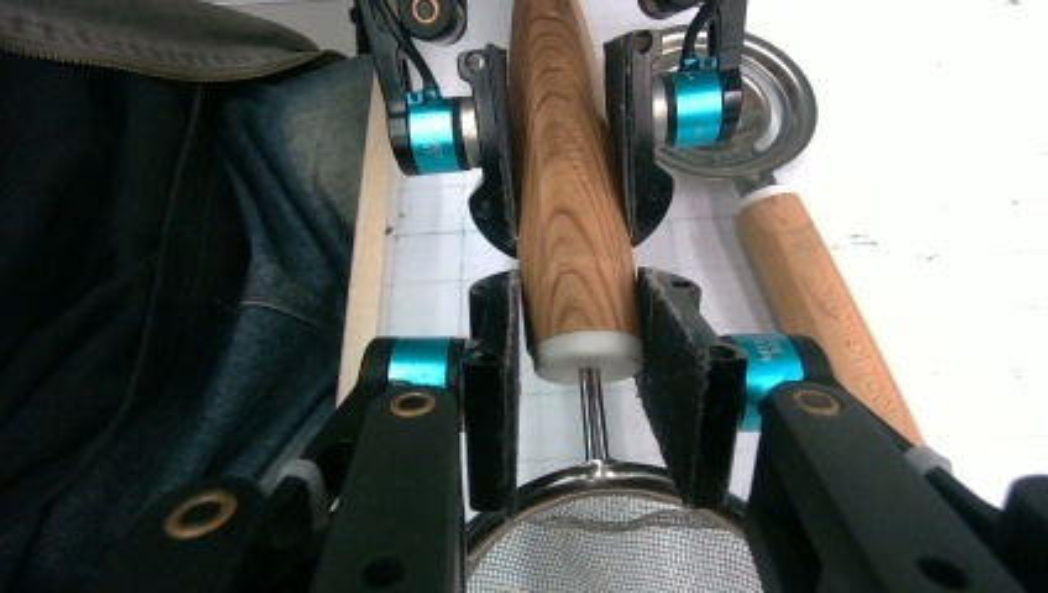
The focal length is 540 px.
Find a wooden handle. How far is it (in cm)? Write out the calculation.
Pixel: (572, 243)
Edge pixels: (519, 197), (614, 183)
Size in the image = sqrt((614 - 519)^2 + (197 - 183)^2) = 96 px
True size ≈ 1.9 cm
Depth = focal length * true size / size in the image = 540 * 1.9 / 96 = 10.7 cm
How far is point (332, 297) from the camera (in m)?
0.293
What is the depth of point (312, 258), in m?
0.300
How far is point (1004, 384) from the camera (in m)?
0.157
